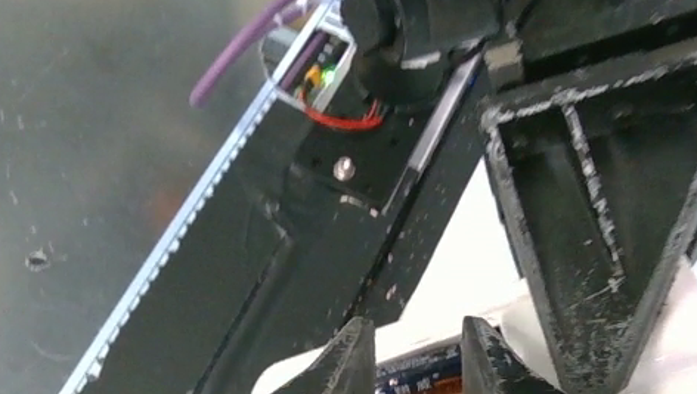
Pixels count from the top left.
- depth to the surface at (584, 58): 179 millimeters
- the surface at (301, 284) distance to camera: 414 millimeters
- d(the surface at (301, 284), the surface at (248, 199)): 69 millimeters
